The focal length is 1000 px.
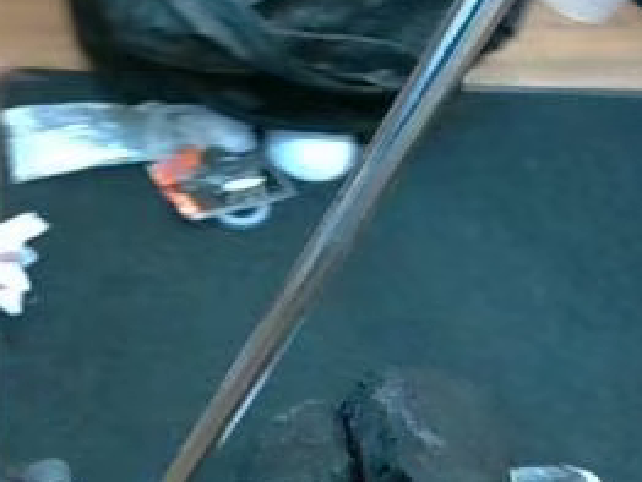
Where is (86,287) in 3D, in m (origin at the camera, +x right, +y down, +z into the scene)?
(-0.215, 0.042, 0.902)

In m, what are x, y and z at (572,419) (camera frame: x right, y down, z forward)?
(0.231, 0.165, 0.924)

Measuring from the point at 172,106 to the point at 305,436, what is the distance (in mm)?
961

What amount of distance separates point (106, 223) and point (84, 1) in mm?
221

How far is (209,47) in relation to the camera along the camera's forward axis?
88.8 centimetres

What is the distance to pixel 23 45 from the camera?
107.9cm

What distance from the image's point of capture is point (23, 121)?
99.2 centimetres

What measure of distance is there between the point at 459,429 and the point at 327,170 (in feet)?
3.123

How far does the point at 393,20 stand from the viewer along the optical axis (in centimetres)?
99.0

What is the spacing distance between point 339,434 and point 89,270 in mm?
852

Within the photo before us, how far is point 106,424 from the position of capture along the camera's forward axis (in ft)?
2.706

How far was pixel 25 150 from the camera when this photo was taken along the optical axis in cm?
97.1

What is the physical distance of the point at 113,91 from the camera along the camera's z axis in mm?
1024

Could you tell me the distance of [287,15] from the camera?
936 mm

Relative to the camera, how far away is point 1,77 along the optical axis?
1044 mm

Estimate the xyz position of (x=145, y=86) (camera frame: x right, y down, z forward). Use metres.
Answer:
(-0.177, -0.154, 0.990)
